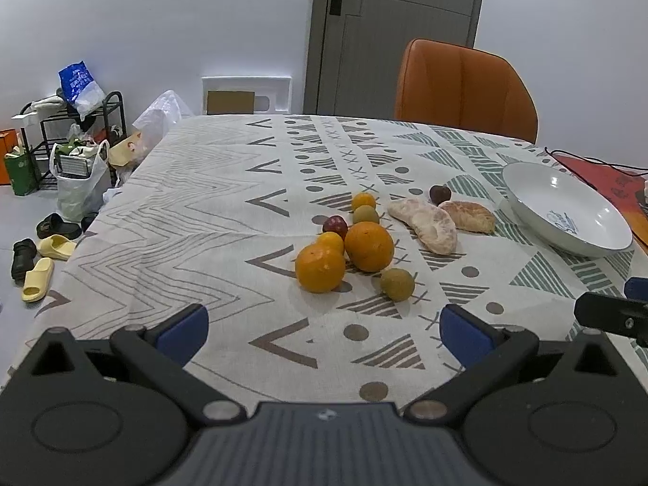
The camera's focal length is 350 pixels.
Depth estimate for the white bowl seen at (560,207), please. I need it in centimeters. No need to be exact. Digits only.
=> 43
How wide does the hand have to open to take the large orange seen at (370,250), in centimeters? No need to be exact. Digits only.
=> 4
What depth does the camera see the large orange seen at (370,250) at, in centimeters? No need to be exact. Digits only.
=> 28
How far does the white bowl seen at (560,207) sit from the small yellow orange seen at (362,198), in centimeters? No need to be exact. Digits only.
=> 31
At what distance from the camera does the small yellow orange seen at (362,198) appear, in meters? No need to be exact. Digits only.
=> 0.36
